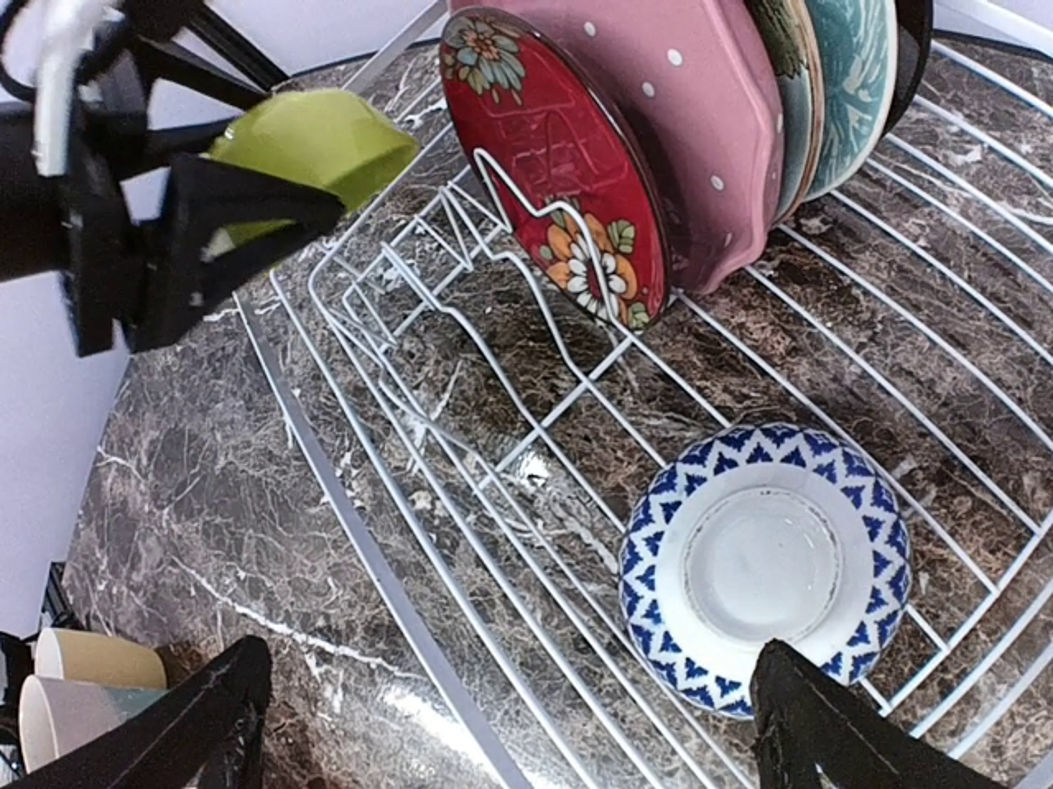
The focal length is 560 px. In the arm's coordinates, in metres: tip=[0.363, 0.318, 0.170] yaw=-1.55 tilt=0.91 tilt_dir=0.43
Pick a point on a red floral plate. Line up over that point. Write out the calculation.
Red floral plate: pixel (524, 106)
Going straight down, the gripper lands at: (641, 643)
Error right in the picture: about -0.022 m
Error up in the picture: about 0.211 m
Picture right, in the arm's axes = (cos(yaw), sin(yaw)) = (cos(-1.55), sin(-1.55)) = (0.021, -1.000)
Picture up, in the arm's axes = (-sin(yaw), cos(yaw)) = (1.000, 0.021)
Move = error right * picture right + error up * picture up = -0.022 * (0.021, -1.000) + 0.211 * (1.000, 0.021) = (0.211, 0.026) m
Target = tip + move = (0.363, 0.318) + (0.211, 0.026) = (0.574, 0.344) m
Distance to move = sqrt(0.211^2 + 0.026^2) = 0.213 m
Lined up to begin with (within 0.02 m)? 0.213 >= 0.02, so no
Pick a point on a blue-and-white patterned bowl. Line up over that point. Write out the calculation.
Blue-and-white patterned bowl: pixel (769, 535)
Going straight down, the gripper lands at: (641, 643)
Error right in the picture: about 0.045 m
Error up in the picture: about 0.031 m
Picture right, in the arm's axes = (cos(yaw), sin(yaw)) = (cos(-1.55), sin(-1.55)) = (0.021, -1.000)
Picture up, in the arm's axes = (-sin(yaw), cos(yaw)) = (1.000, 0.021)
Move = error right * picture right + error up * picture up = 0.045 * (0.021, -1.000) + 0.031 * (1.000, 0.021) = (0.032, -0.044) m
Target = tip + move = (0.363, 0.318) + (0.032, -0.044) = (0.395, 0.274) m
Distance to move = sqrt(0.032^2 + (-0.044)^2) = 0.054 m
Lined up to begin with (within 0.02 m)? 0.054 >= 0.02, so no
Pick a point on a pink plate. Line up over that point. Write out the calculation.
Pink plate: pixel (685, 66)
Going straight down, the gripper lands at: (641, 643)
Error right in the picture: about 0.049 m
Error up in the picture: about 0.177 m
Picture right, in the arm's axes = (cos(yaw), sin(yaw)) = (cos(-1.55), sin(-1.55)) = (0.021, -1.000)
Picture up, in the arm's axes = (-sin(yaw), cos(yaw)) = (1.000, 0.021)
Move = error right * picture right + error up * picture up = 0.049 * (0.021, -1.000) + 0.177 * (1.000, 0.021) = (0.178, -0.045) m
Target = tip + move = (0.363, 0.318) + (0.178, -0.045) = (0.541, 0.273) m
Distance to move = sqrt(0.178^2 + (-0.045)^2) = 0.184 m
Lined up to begin with (within 0.02 m)? 0.184 >= 0.02, so no
